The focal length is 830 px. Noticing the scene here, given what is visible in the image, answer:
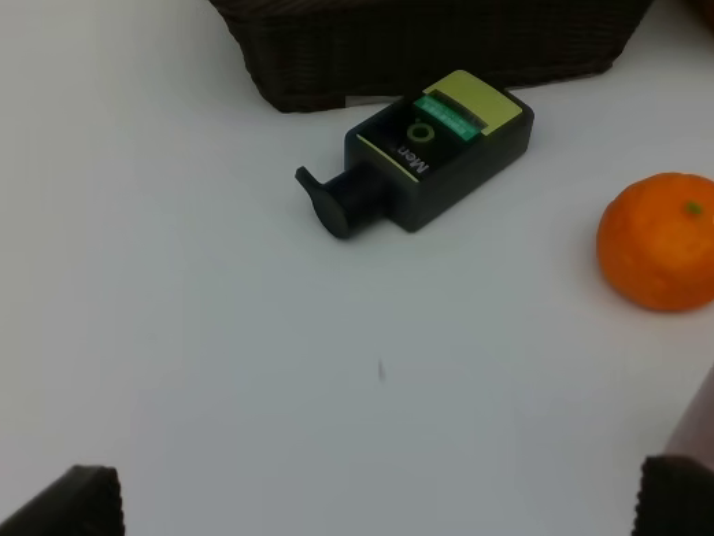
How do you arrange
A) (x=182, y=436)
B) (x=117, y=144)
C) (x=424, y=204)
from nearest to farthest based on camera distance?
(x=182, y=436) → (x=424, y=204) → (x=117, y=144)

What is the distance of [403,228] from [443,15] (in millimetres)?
123

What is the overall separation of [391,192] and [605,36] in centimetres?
17.8

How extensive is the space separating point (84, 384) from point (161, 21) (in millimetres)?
302

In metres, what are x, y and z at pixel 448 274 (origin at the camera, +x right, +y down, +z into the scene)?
(0.050, 0.004, 0.454)

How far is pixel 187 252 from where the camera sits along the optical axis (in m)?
0.466

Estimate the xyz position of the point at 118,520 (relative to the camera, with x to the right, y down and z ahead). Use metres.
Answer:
(-0.034, 0.036, 0.120)

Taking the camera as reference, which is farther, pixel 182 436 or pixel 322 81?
pixel 322 81

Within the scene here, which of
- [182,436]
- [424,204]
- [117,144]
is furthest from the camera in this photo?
[117,144]

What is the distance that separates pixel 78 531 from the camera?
0.338ft

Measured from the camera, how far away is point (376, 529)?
1.192ft

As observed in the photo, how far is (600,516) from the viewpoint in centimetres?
36.7

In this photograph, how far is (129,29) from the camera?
1.953 ft

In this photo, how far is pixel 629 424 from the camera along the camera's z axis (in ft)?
1.301

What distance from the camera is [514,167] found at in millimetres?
506

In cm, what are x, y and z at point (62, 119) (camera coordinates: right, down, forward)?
(-18.7, -9.4, 53.4)

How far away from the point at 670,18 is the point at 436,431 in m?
0.371

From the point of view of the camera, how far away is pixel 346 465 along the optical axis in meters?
0.383

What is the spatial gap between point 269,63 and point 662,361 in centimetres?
27.6

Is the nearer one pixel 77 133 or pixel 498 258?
pixel 498 258

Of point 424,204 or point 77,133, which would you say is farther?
point 77,133

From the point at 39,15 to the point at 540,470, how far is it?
47.0 centimetres

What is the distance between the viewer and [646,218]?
0.419 metres
